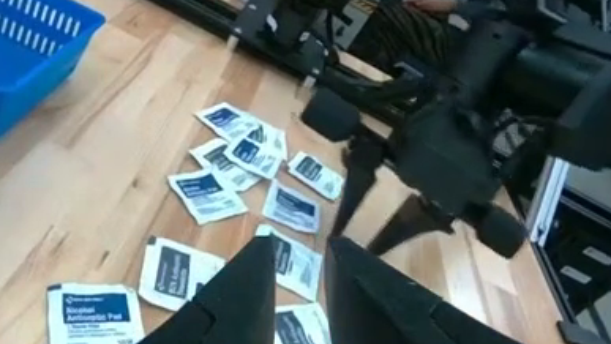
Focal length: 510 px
Find the distance between the spot at pixel x=333, y=292 and the camera. Give it in cm.
about 9.6cm
which of the spot at pixel x=333, y=302 and the spot at pixel x=146, y=297 does the camera see from farther away
the spot at pixel x=146, y=297
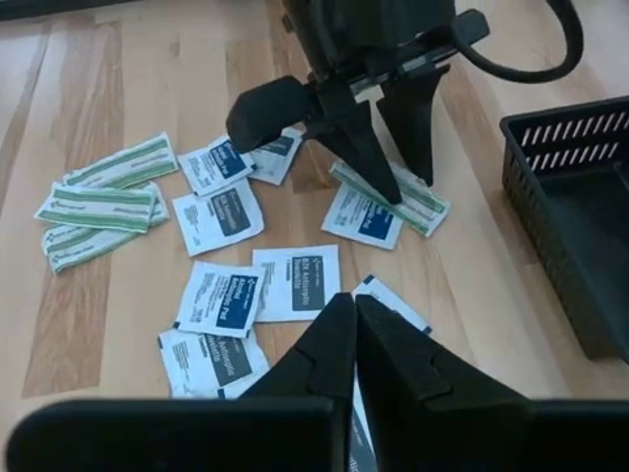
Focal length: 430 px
Find the distance between the spot at pixel x=340, y=57 and the camera. Give it in cm.
about 25.2cm
which of the spot at pixel x=522, y=102 and the spot at pixel x=347, y=219 does the camera see from farther away
the spot at pixel x=522, y=102
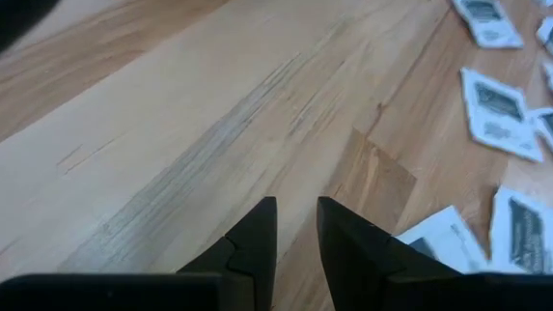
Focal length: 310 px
Find the distance between the spot at pixel x=350, y=234 and the camera. Give it in cm.
about 7.6cm
which of the spot at pixel x=379, y=150 and the spot at pixel x=520, y=159 does the camera see from farther away
the spot at pixel x=520, y=159
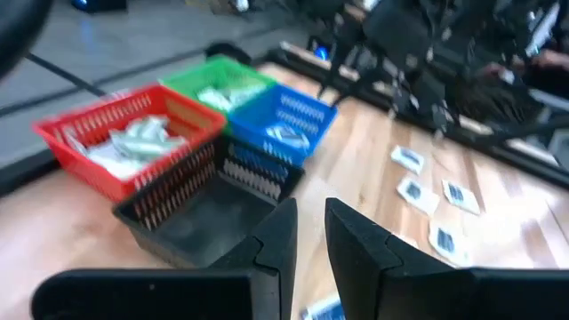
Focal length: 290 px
Find the distance between the spot at pixel x=473, y=252 and the camera. Give it in cm.
about 36.1cm
which of the spot at pixel x=48, y=175 and the spot at pixel x=457, y=140 does the camera see from farther away
the spot at pixel x=457, y=140
